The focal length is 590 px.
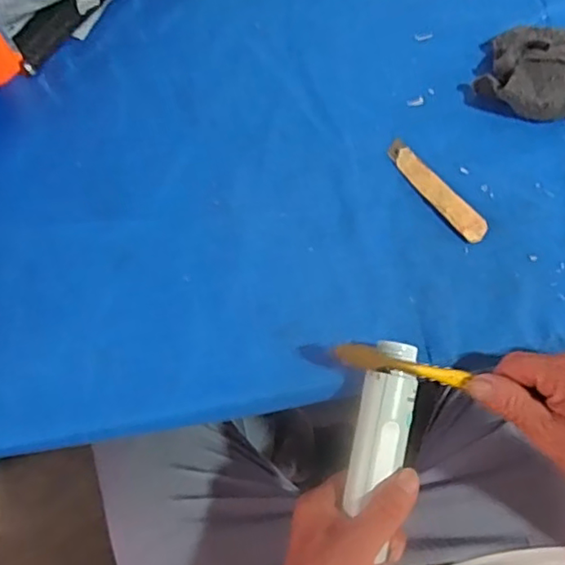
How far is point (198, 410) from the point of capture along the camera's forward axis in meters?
0.41

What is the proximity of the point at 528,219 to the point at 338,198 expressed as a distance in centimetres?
15.0

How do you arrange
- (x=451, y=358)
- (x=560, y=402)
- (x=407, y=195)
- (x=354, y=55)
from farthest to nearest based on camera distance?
(x=354, y=55), (x=407, y=195), (x=451, y=358), (x=560, y=402)

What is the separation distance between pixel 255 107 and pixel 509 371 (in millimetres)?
302

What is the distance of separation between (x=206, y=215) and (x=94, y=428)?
0.18 metres

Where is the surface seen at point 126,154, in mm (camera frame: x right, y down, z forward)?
(-124, -102, 493)

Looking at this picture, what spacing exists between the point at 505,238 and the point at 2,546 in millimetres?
966

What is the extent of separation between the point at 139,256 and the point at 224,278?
2.56 inches

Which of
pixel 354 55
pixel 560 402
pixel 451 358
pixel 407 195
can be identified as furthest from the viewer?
pixel 354 55

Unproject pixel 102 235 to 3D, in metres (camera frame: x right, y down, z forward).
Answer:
(-0.134, -0.034, 0.459)

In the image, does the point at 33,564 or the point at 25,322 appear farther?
the point at 33,564

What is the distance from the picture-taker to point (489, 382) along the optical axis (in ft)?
1.20

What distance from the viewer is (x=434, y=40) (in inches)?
21.15

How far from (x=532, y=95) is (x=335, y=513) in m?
0.36

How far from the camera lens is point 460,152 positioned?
1.589 feet

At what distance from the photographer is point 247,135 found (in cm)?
50.0

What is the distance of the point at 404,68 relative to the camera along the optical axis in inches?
20.67

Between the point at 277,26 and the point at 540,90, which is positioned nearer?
the point at 540,90

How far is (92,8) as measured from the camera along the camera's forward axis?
1.890 ft

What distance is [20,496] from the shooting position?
1032mm

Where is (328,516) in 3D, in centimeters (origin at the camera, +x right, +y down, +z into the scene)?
(3.0, 15.0, 37.1)

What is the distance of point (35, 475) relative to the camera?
1047 mm

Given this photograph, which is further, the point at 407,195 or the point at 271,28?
the point at 271,28
